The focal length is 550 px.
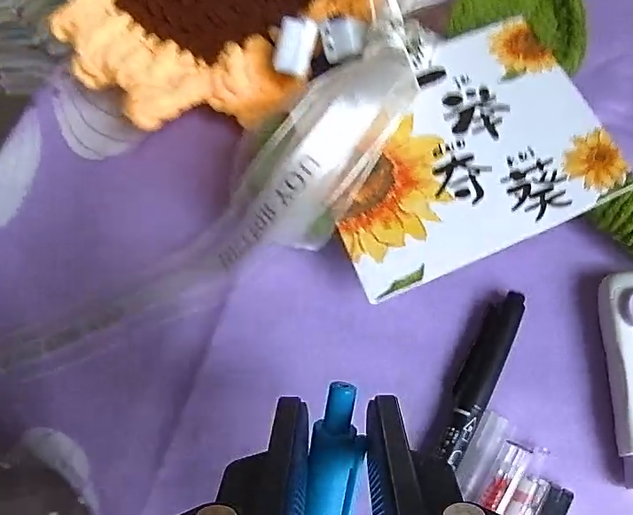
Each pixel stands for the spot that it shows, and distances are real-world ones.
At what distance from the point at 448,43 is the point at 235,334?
0.144 metres

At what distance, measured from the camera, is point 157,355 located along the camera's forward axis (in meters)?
0.210

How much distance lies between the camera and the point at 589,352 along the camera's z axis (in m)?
0.179

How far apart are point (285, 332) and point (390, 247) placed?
0.052m

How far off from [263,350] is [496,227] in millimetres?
96

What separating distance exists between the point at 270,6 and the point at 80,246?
14.1cm

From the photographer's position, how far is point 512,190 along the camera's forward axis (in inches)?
7.18

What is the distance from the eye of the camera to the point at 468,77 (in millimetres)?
200

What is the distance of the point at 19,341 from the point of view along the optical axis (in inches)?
8.88

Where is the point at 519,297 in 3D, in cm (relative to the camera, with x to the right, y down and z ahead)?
(7.2, 1.4, 18.5)

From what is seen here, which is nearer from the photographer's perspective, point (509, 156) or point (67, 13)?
point (509, 156)

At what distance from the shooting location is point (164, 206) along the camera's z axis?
0.796 feet

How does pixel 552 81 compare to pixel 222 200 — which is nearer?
pixel 552 81

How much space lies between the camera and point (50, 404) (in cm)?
20.9

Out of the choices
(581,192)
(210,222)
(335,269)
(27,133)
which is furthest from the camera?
(27,133)

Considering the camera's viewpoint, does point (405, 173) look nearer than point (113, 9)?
Yes

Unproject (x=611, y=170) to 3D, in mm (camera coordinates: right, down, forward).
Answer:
(106, -32, 175)

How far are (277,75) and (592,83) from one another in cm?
14.8

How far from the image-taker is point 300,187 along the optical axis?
0.584ft

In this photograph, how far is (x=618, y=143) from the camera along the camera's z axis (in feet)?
0.695

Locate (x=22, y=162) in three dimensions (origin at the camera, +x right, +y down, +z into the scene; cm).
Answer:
(-16.8, -5.5, 27.8)

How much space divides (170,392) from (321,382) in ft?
0.195

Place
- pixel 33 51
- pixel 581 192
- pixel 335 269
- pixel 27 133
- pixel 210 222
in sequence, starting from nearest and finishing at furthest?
pixel 581 192
pixel 335 269
pixel 210 222
pixel 27 133
pixel 33 51
